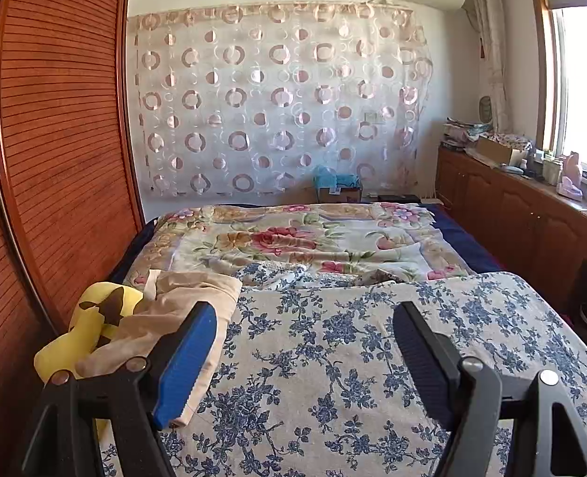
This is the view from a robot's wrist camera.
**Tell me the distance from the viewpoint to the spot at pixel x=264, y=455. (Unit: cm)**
I'd estimate 21.6 centimetres.

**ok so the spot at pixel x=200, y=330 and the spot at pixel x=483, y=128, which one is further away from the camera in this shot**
The spot at pixel x=483, y=128, by depth.

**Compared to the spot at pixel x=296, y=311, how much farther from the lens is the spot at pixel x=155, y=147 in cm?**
Depth difference is 149.3 centimetres.

